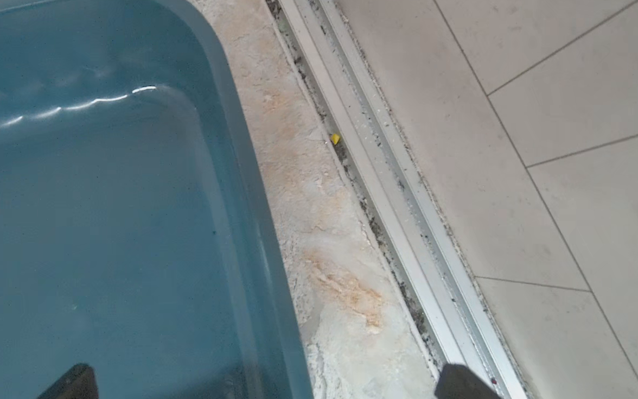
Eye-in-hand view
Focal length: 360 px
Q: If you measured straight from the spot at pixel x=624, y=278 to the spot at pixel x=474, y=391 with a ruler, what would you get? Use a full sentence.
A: The vector from the spot at pixel x=624, y=278 to the spot at pixel x=474, y=391 has a length of 13.2 centimeters.
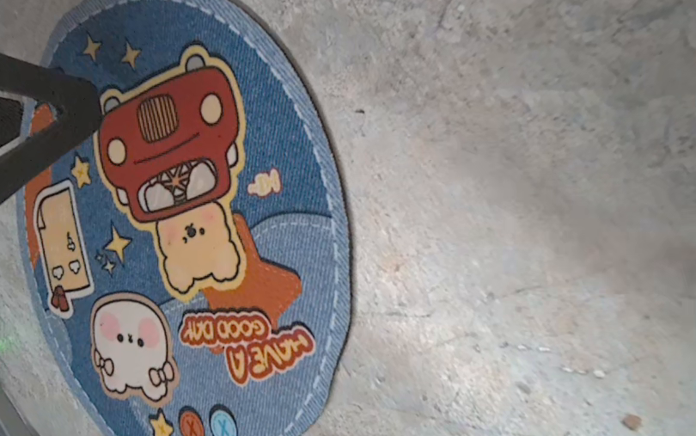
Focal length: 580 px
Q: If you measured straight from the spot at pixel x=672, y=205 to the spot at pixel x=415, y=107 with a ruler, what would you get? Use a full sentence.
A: The vector from the spot at pixel x=672, y=205 to the spot at pixel x=415, y=107 has a length of 6.8 centimeters.
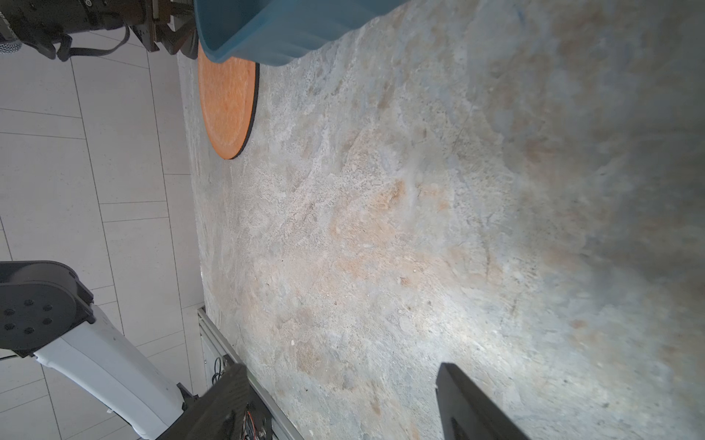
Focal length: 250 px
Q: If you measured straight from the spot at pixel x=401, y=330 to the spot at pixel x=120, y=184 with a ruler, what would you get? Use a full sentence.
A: The vector from the spot at pixel x=401, y=330 to the spot at pixel x=120, y=184 has a length of 68.8 centimeters.
